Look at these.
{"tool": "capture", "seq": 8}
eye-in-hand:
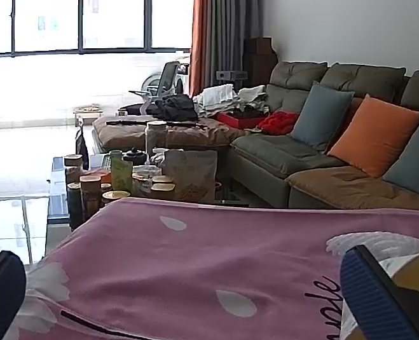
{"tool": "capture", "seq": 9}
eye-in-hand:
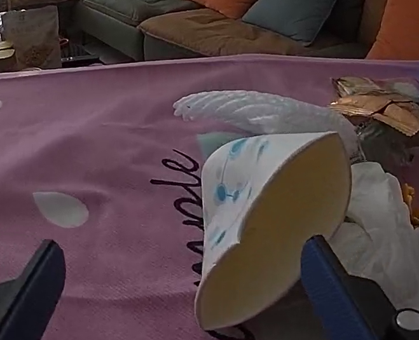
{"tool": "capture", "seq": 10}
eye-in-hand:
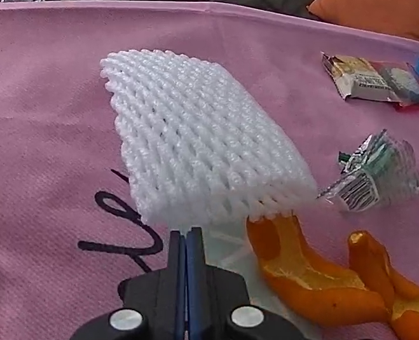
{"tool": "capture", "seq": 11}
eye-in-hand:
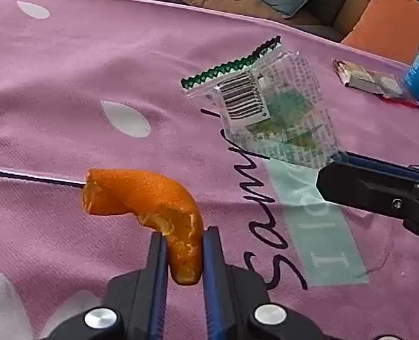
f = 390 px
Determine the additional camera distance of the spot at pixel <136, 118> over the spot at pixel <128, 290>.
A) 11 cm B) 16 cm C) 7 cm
B
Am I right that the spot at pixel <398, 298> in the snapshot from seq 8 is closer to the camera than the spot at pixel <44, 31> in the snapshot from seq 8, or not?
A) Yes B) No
A
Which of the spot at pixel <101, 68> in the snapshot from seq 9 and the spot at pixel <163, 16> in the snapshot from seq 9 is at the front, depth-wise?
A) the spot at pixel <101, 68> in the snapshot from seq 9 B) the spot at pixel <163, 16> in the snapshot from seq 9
A
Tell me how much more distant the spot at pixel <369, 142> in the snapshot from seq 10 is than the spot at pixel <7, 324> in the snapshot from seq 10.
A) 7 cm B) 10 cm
A
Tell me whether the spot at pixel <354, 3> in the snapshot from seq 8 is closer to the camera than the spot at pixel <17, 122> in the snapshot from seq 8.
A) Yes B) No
A
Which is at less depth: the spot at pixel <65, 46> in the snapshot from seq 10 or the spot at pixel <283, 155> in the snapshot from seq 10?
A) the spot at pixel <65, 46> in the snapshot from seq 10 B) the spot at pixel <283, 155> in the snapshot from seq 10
B
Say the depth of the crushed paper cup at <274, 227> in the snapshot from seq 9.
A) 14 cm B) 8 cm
A
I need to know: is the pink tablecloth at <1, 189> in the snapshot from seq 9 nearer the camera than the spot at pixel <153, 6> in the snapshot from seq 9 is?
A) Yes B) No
A
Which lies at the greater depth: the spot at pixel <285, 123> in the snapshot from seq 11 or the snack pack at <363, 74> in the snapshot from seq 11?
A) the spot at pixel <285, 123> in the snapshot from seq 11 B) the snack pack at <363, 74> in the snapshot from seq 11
B
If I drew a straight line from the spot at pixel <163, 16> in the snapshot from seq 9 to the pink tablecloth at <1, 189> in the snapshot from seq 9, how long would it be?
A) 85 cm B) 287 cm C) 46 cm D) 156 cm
D
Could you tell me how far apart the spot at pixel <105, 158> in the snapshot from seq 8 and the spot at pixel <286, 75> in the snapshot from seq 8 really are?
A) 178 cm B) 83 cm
A
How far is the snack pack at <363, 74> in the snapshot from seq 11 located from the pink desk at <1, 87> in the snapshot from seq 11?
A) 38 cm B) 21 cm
A
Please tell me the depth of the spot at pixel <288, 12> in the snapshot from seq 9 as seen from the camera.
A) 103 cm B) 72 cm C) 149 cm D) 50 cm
C
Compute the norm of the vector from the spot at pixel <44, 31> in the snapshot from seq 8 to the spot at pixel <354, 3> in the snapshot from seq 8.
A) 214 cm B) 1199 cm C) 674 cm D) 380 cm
D
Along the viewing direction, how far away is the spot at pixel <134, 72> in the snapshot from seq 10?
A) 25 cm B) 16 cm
B
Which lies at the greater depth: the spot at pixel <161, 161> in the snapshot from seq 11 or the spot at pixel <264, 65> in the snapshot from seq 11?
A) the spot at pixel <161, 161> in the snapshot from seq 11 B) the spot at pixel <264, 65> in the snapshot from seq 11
A
